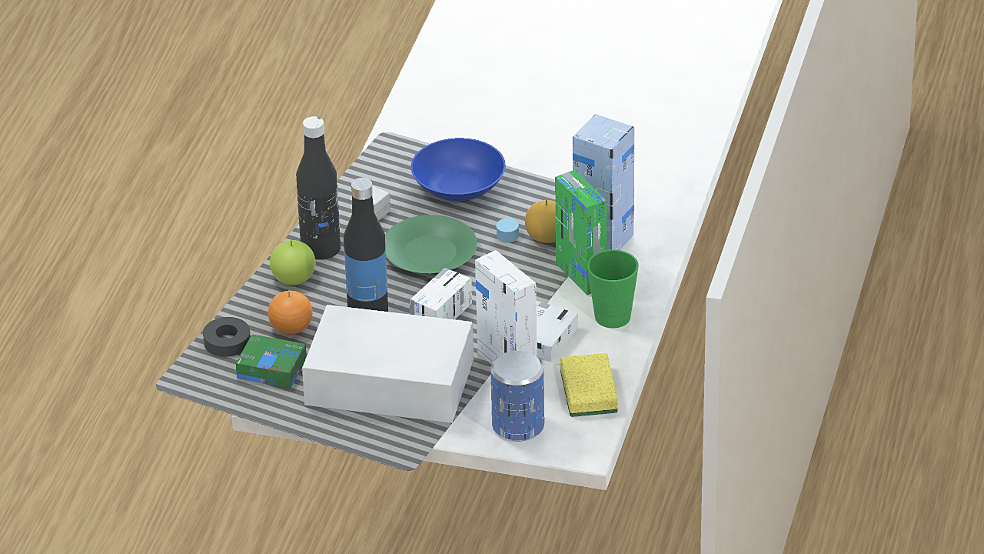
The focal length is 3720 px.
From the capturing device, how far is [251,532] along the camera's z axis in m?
5.97

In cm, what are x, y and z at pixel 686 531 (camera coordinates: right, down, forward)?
(31.1, 40.7, 595.6)

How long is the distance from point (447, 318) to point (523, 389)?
29.3 centimetres

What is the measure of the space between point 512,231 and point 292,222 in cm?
111.8

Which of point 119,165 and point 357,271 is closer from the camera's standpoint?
point 357,271

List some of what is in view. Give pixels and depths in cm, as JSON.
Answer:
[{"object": "box", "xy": [578, 226], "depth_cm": 541.9}]

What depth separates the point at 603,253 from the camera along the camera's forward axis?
5.40 m

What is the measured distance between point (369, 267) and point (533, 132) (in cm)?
53.4

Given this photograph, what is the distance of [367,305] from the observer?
541.3cm

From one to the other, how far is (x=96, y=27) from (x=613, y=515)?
67.05 inches

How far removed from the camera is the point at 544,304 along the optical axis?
17.764ft

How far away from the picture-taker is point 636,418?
6177mm

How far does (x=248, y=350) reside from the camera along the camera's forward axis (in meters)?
5.34

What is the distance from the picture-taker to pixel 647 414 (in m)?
6.18

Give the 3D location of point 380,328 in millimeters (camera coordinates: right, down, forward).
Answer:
(-160, 73, 5311)

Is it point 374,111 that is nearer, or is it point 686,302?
point 686,302

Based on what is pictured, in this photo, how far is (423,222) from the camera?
18.359 ft

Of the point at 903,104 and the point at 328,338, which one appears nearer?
the point at 328,338
